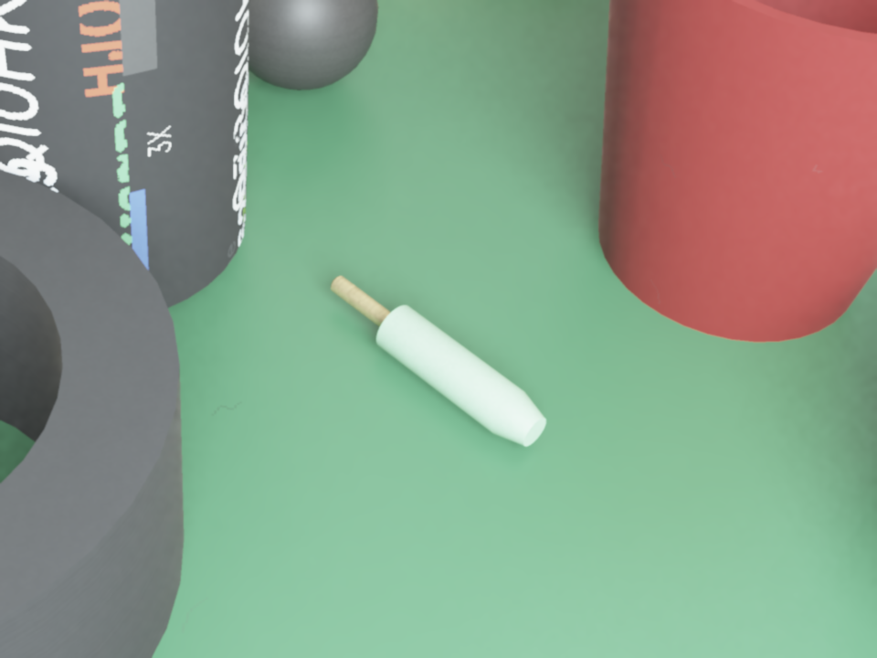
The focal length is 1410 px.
Is the spot at (863, 180) at a shallower depth than the spot at (163, 482)? -> nope
Find the distance between the plug at pixel (449, 367) and the camera. Answer in inches. -> 11.5
Is it the case that the spot at (174, 636) is closer to the camera than the spot at (399, 344)? -> yep
Find the depth of the spot at (337, 583). Answer in inches. -> 10.3
